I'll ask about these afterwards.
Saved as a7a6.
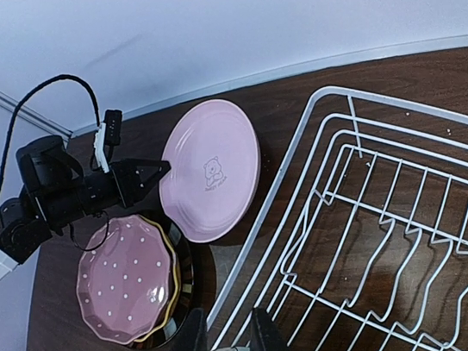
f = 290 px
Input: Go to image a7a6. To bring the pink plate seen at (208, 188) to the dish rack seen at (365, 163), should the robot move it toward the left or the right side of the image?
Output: Right
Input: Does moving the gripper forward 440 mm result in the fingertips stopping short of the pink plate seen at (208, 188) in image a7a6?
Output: No
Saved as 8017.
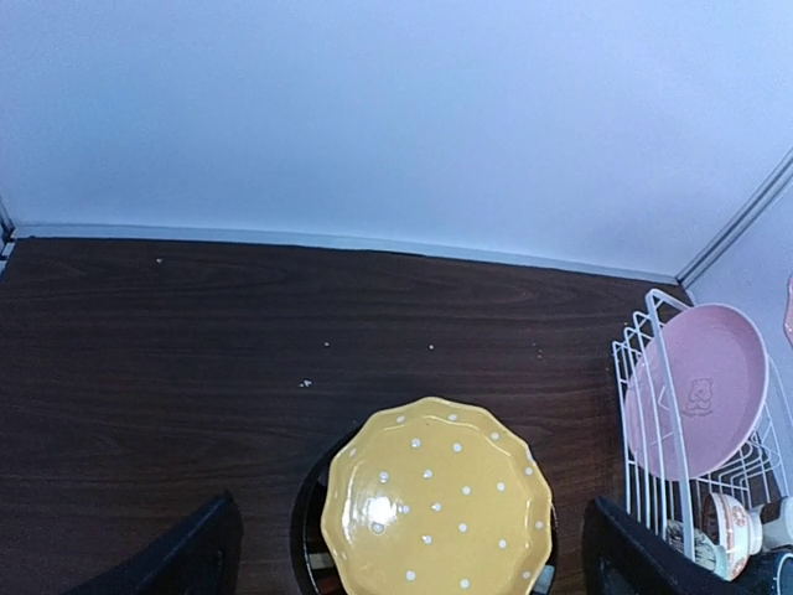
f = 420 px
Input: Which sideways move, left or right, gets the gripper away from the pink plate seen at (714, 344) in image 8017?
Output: Left
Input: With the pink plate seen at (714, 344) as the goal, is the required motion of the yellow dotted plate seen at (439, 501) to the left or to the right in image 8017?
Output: Right
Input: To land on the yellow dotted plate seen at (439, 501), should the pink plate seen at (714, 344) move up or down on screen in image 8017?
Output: Down
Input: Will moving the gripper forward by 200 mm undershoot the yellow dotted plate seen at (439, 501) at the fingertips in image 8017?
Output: No
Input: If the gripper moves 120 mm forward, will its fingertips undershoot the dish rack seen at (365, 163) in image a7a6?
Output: Yes
